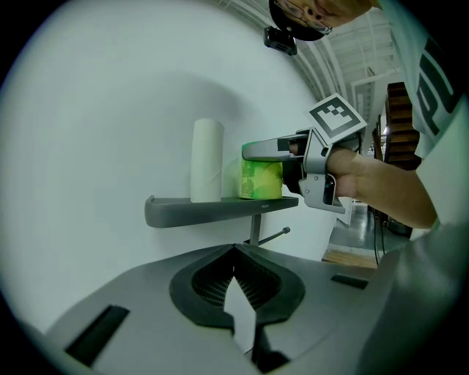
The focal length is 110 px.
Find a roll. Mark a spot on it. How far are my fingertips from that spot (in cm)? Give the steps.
Where the fingertips would meet: pixel (242, 238), depth ≈ 11.0 cm
Roll: pixel (207, 140), depth ≈ 12.0 cm
Forward = object depth − fingertip depth = 12.0 − 11.0 = 1.0 cm
Right of the fingertips ≈ -3.9 cm
Down from the fingertips ≈ -10.8 cm
Straight-line distance = √(forward² + right² + down²) = √(1.0² + (-3.9)² + (-10.8)²) = 11.5 cm
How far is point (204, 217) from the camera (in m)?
0.102
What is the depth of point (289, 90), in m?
0.499
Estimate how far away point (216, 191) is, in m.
0.129
